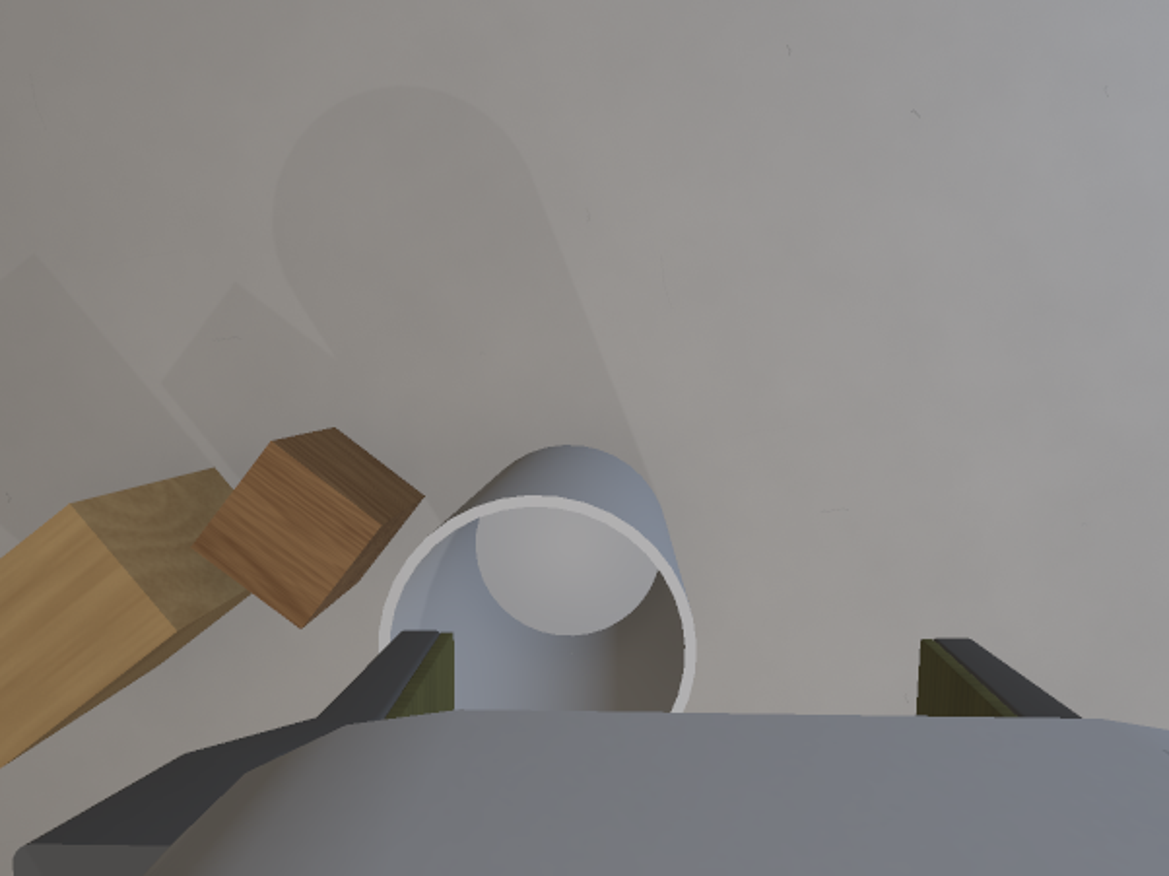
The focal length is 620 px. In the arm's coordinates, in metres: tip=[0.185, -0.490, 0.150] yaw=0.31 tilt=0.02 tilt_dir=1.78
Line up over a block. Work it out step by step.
Block: pixel (103, 601)
Going straight down, the gripper lands at: (657, 554)
Error right in the picture ≈ -0.171 m
Error up in the picture ≈ -0.027 m
Picture right, in the arm's axes = (cos(yaw), sin(yaw)) = (cos(0.31), sin(0.31)) = (0.952, 0.305)
Picture up, in the arm's axes = (-sin(yaw), cos(yaw)) = (-0.305, 0.952)
Move = error right · picture right + error up · picture up = -0.171 · (0.952, 0.305) + (-0.027) · (-0.305, 0.952) = (-0.155, -0.078) m
Goal = tip + move = (0.185, -0.490) + (-0.155, -0.078) = (0.030, -0.568) m
Length of the move = √((-0.155)² + (-0.078)²) = 0.174 m
Lined up before moving (within 0.02 m)? 0.174 ≥ 0.02, so no
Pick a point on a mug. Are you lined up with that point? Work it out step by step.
Mug: pixel (554, 591)
Going straight down, the gripper lands at: (657, 554)
Error right in the picture ≈ -0.037 m
Error up in the picture ≈ -0.046 m
Picture right, in the arm's axes = (cos(yaw), sin(yaw)) = (cos(0.31), sin(0.31)) = (0.952, 0.305)
Picture up, in the arm's axes = (-sin(yaw), cos(yaw)) = (-0.305, 0.952)
Move = error right · picture right + error up · picture up = -0.037 · (0.952, 0.305) + (-0.046) · (-0.305, 0.952) = (-0.021, -0.055) m
Goal = tip + move = (0.185, -0.490) + (-0.021, -0.055) = (0.164, -0.545) m
Length of the move = √((-0.021)² + (-0.055)²) = 0.059 m
Lined up (within 0.02 m)? 0.059 ≥ 0.02, so no
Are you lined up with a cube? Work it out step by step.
Cube: pixel (307, 521)
Going straight down, the gripper lands at: (657, 554)
Error right in the picture ≈ -0.118 m
Error up in the picture ≈ -0.006 m, ignoring height (the point only appears above the landing spot because of the viewpoint)
Picture right, in the arm's axes = (cos(yaw), sin(yaw)) = (cos(0.31), sin(0.31)) = (0.952, 0.305)
Picture up, in the arm's axes = (-sin(yaw), cos(yaw)) = (-0.305, 0.952)
Move = error right · picture right + error up · picture up = -0.118 · (0.952, 0.305) + (-0.006) · (-0.305, 0.952) = (-0.111, -0.042) m
Goal = tip + move = (0.185, -0.490) + (-0.111, -0.042) = (0.074, -0.532) m
Length of the move = √((-0.111)² + (-0.042)²) = 0.119 m
Lined up (within 0.02 m)? 0.119 ≥ 0.02, so no
